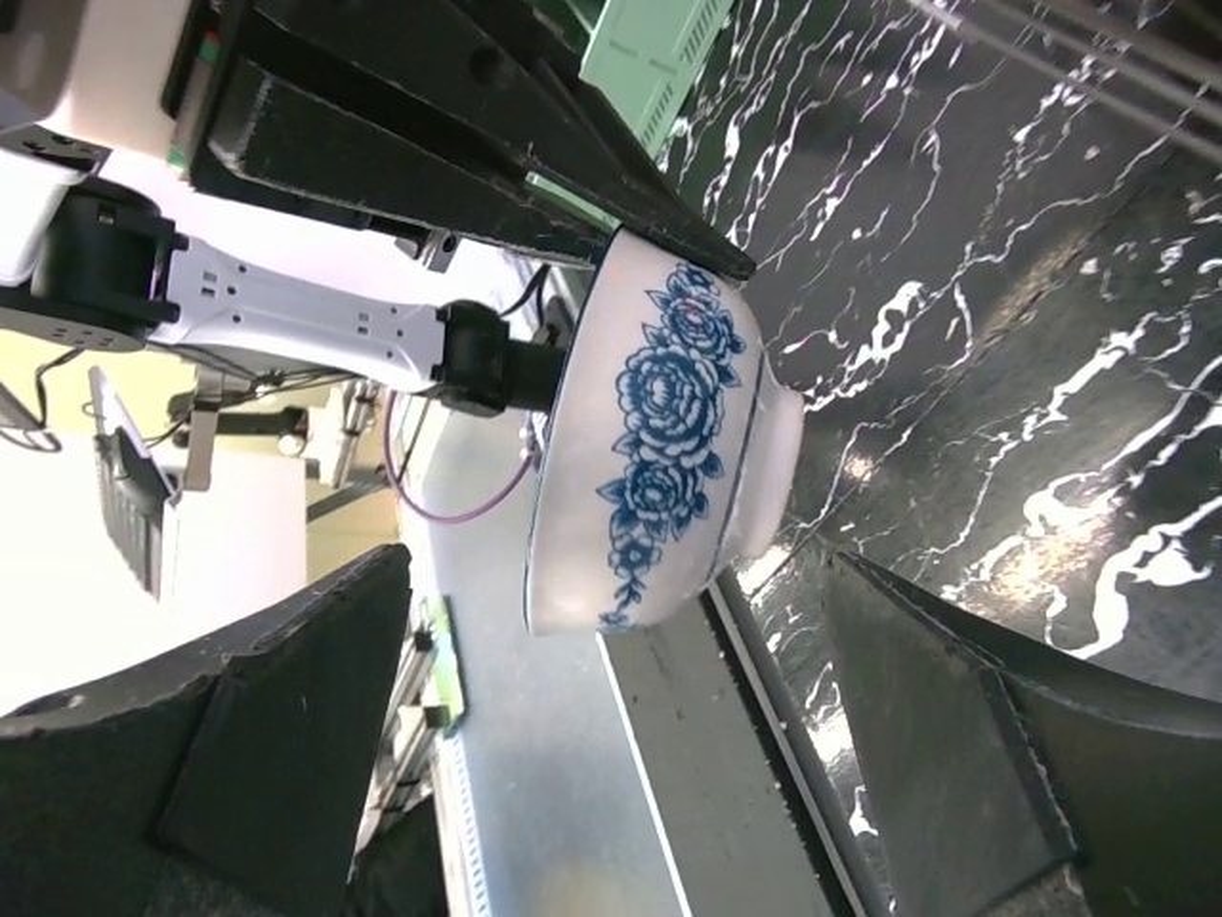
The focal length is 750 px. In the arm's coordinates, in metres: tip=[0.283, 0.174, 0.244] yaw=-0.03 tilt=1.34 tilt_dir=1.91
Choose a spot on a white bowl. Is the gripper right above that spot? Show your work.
White bowl: pixel (676, 430)
Spot straight below the gripper: (1159, 607)
Gap right in the image ≈ 0.002 m
Gap up in the image ≈ 0.030 m
Image right, in the arm's axes = (cos(yaw), sin(yaw)) = (cos(-0.03), sin(-0.03)) = (1.000, -0.030)
Image up, in the arm's axes = (-sin(yaw), cos(yaw)) = (0.030, 1.000)
Move = gap right * image right + gap up * image up = 0.002 * (1.000, -0.030) + 0.030 * (0.030, 1.000) = (0.003, 0.030) m
Target = tip + move = (0.283, 0.174) + (0.003, 0.030) = (0.286, 0.204) m
Length of the move = sqrt(0.003^2 + 0.030^2) = 0.030 m
Lined up (within 0.02 m)? 0.030 >= 0.02, so no
